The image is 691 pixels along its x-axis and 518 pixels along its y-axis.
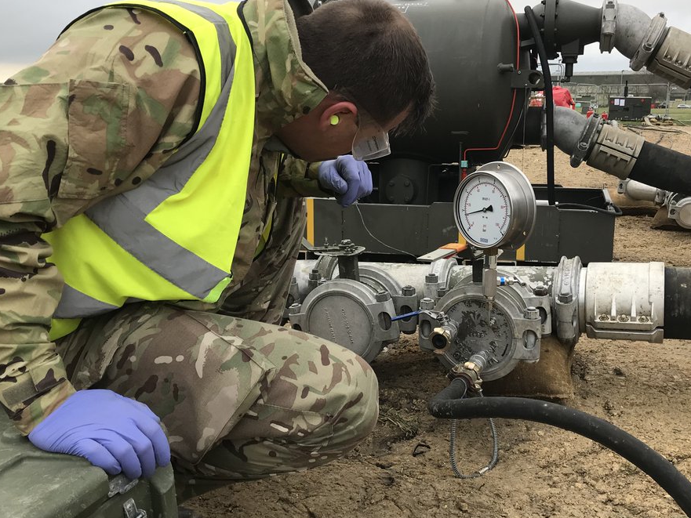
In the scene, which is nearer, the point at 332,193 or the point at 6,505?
the point at 6,505

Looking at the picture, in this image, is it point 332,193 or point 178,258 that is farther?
point 332,193

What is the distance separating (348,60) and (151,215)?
2.02 feet

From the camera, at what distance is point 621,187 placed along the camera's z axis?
805cm

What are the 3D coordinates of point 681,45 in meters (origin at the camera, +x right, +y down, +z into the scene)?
(1.76, -1.12, 3.95)

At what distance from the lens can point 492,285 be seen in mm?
2791

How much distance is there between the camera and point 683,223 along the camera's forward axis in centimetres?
718

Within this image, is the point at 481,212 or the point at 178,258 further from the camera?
the point at 481,212

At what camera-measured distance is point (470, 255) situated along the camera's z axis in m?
4.10

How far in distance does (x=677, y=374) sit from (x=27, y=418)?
304 centimetres

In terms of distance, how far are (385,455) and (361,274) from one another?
80 cm

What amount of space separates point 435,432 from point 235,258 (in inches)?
52.9

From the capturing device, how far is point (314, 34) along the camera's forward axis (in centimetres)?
191

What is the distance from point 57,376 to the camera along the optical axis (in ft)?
5.18

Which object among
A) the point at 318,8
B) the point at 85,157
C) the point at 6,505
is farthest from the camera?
the point at 318,8

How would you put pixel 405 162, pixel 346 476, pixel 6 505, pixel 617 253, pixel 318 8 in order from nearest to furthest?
pixel 6 505 < pixel 318 8 < pixel 346 476 < pixel 405 162 < pixel 617 253

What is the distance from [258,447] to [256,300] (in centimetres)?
74

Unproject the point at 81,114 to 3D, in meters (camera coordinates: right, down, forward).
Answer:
(-0.54, -0.29, 1.56)

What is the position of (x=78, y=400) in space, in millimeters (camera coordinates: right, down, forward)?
(-542, 287, 1560)

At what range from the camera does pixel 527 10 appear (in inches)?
165

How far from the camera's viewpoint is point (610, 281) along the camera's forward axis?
300 cm

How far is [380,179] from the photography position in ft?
16.0

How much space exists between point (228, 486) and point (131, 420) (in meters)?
1.13
